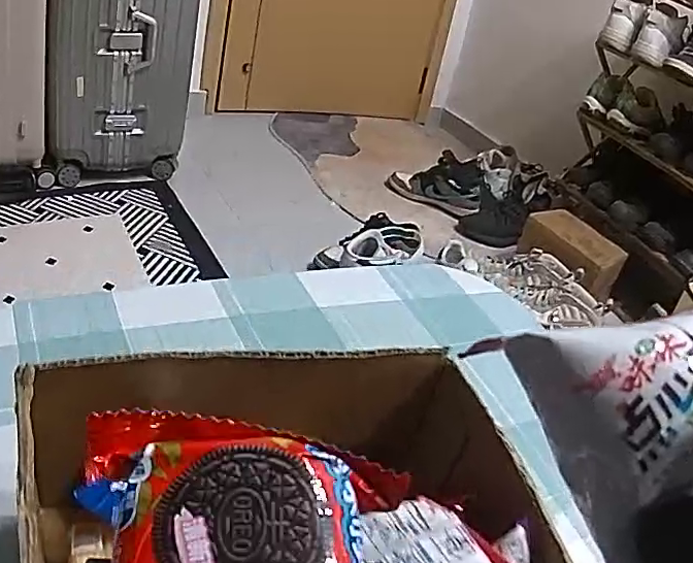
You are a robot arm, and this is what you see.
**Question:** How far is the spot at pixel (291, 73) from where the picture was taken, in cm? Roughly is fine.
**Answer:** 211cm

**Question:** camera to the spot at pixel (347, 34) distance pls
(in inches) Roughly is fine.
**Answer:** 83in

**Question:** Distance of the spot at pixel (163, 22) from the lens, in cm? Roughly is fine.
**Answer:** 136cm

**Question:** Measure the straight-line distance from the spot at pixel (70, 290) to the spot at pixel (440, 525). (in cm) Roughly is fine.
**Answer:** 110cm

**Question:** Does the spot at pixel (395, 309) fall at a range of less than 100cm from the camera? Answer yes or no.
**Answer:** Yes

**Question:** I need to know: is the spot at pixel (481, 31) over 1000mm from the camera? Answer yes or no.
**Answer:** Yes

